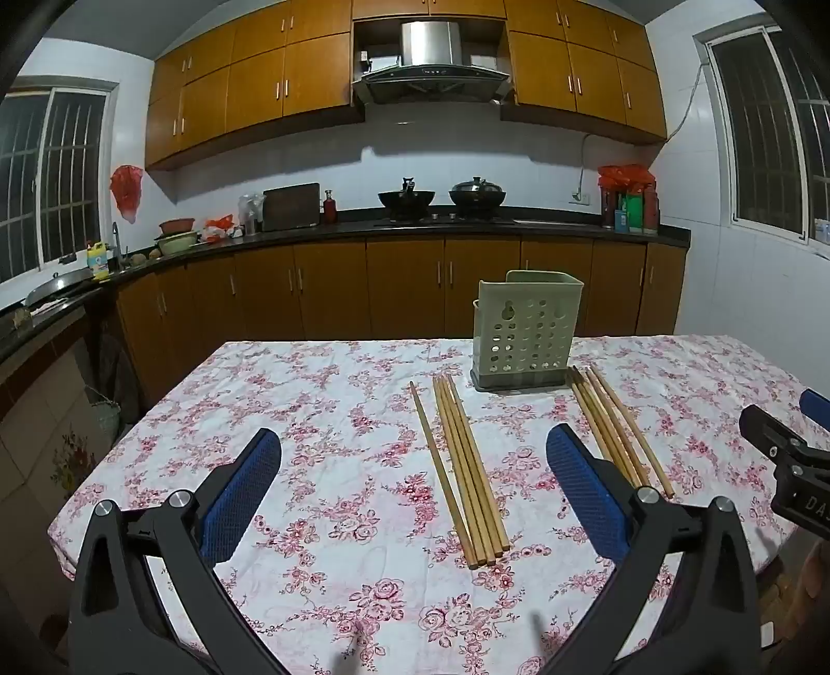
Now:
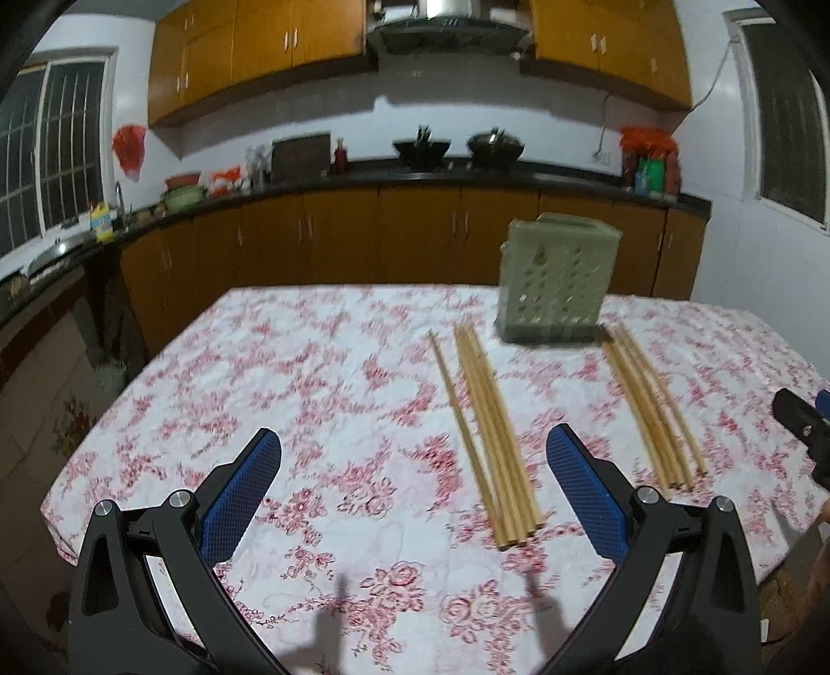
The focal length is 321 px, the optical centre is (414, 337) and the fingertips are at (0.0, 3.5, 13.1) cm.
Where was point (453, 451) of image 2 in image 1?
[429, 487]
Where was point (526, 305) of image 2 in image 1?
[498, 355]
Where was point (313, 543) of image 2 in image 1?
[307, 564]
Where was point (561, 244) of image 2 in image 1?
[527, 298]
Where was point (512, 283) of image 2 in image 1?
[483, 336]
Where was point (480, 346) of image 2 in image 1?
[456, 395]
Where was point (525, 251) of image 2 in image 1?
[493, 307]
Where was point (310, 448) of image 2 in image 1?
[304, 485]
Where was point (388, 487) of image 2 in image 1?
[373, 517]
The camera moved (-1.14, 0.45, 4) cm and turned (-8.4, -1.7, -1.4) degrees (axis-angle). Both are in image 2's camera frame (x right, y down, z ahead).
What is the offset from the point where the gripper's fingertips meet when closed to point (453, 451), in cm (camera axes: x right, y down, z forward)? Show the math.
Match in image 1: (429, 487)
Lens distortion: too large to triangulate
Depth by eye: about 24.0 cm
Right of the camera: about 3.1 cm
Down from the camera: about 9.0 cm
From the fingertips = (right, down, depth) - fingertips = (3.1, 9.0, 24.0) - (0.0, 3.5, 13.1) = (3.1, 5.5, 10.9) cm
Between the fingers? no
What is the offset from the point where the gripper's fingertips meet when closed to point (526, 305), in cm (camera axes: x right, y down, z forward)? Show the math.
Match in image 1: (498, 355)
Lens distortion: too large to triangulate
Depth by eye: about 34.8 cm
Right of the camera: about 12.8 cm
Down from the camera: about -3.7 cm
From the fingertips = (right, down, depth) - fingertips = (12.8, -3.7, 34.8) - (0.0, 3.5, 13.1) = (12.8, -7.2, 21.7) cm
Between the fingers? no
